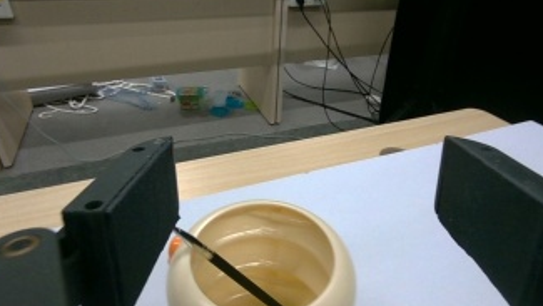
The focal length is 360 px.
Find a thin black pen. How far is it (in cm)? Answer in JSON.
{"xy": [221, 263], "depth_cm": 21.1}
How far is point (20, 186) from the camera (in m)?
1.337
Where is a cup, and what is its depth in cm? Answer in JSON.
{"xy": [274, 241], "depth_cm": 24.2}
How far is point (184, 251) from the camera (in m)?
0.192
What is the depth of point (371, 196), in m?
0.392
